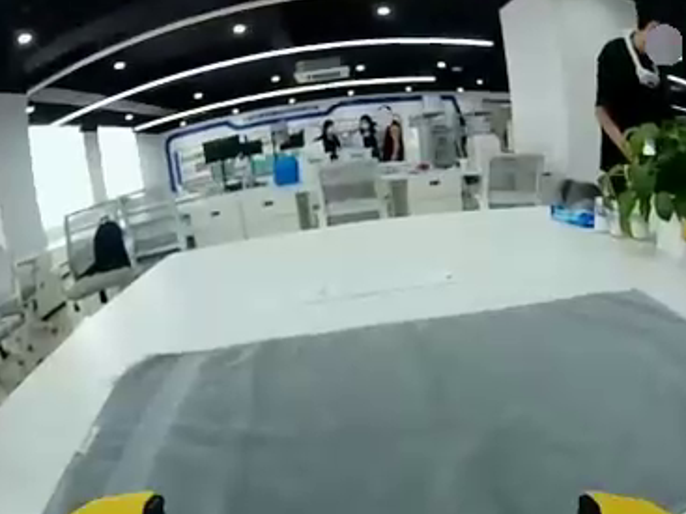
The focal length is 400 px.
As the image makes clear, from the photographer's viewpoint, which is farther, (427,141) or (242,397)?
(427,141)

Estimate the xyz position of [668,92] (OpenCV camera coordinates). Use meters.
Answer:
(1.382, -0.820, 1.207)

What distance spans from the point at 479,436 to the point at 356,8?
16.429 feet

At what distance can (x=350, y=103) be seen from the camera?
236.36 inches

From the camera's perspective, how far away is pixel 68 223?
248.6cm

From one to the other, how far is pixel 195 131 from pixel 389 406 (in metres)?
6.594

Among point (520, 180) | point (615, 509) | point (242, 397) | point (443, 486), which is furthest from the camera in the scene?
point (520, 180)

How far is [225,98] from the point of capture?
604.9cm

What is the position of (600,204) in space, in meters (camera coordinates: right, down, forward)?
(0.598, -0.147, 0.792)

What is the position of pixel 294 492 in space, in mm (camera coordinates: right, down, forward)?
(-37, 157, 234)

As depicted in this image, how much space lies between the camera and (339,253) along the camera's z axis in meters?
0.853

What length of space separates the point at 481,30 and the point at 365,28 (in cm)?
163.1

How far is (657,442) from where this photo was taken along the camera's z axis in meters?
0.204

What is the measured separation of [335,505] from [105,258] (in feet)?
9.078

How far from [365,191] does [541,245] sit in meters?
2.161

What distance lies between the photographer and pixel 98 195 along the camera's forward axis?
5.311 m

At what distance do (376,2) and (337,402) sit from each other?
4.855 metres

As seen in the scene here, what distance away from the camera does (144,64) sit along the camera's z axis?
4.460m

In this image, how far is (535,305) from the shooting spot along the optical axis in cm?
47.2

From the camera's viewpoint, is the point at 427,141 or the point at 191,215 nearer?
the point at 191,215

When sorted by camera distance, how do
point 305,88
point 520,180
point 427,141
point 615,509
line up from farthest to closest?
point 305,88 → point 427,141 → point 520,180 → point 615,509

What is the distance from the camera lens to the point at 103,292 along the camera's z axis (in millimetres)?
2312
